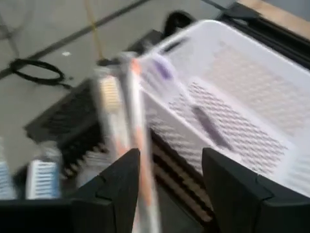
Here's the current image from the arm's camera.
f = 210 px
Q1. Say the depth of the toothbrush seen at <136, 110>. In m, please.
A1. Roughly 0.166 metres from the viewpoint.

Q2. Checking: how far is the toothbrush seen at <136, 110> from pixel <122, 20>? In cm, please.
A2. Estimated: 183.9 centimetres.

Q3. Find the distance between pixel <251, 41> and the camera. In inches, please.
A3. Looks like 9.5 inches.

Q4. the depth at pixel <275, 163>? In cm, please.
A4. 24.8 centimetres, roughly.

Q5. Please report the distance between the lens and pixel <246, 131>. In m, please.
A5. 0.267 metres, roughly.

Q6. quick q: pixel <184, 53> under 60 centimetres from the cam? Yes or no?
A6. yes

